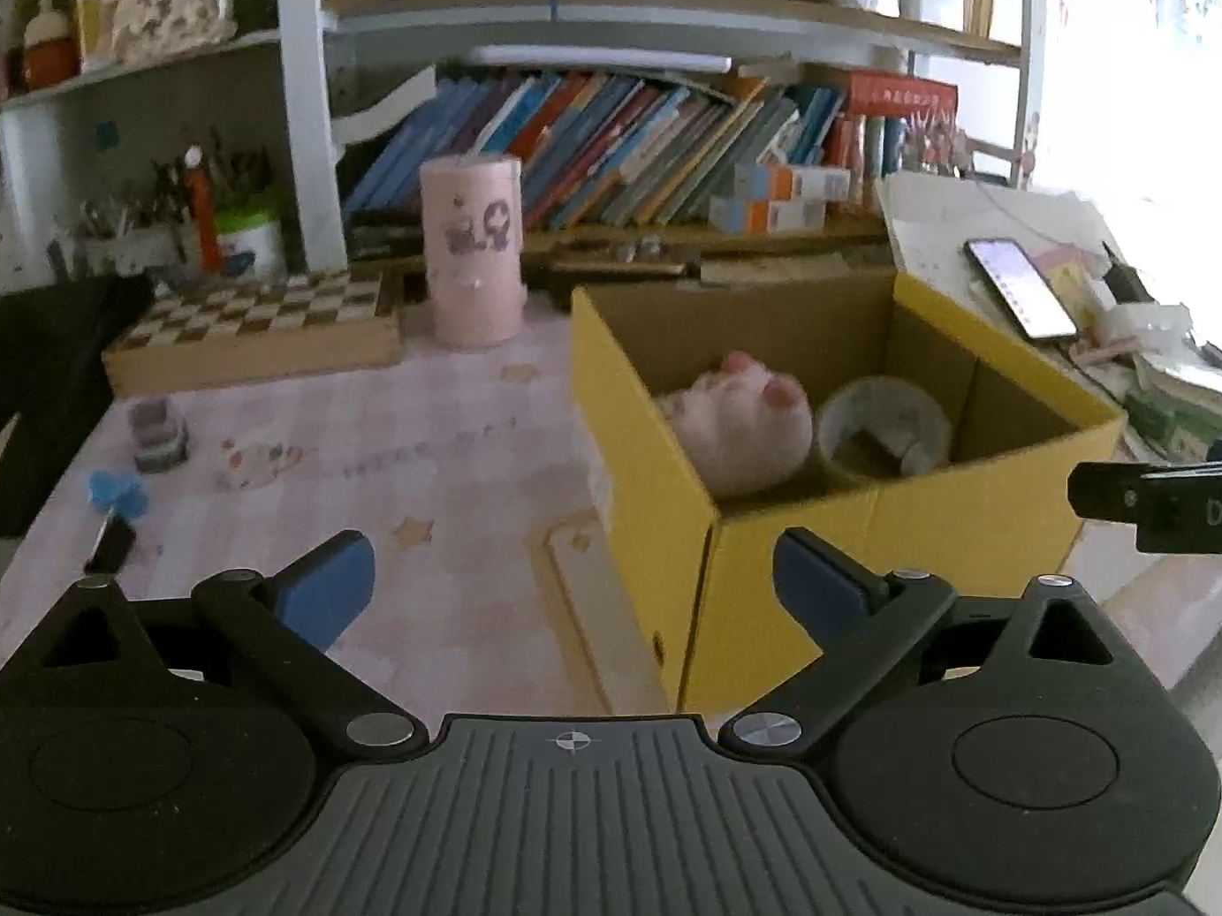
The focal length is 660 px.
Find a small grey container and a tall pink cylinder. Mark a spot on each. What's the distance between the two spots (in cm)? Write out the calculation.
Small grey container: pixel (157, 429), depth ≈ 40.5 cm
Tall pink cylinder: pixel (472, 249), depth ≈ 54.1 cm
Difference across the image ≈ 25.7 cm
Depth difference = 54.1 - 40.5 = 13.6 cm
Straight-line distance = √(difference across the image² + depth difference²) = √(25.7² + 13.6²) = 29.1 cm
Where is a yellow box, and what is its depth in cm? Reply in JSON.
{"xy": [743, 593], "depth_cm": 21.7}
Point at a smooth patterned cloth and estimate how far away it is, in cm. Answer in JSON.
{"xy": [413, 474], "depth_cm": 42.1}
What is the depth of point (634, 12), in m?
0.709
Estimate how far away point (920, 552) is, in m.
0.233
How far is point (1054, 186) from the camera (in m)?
1.167
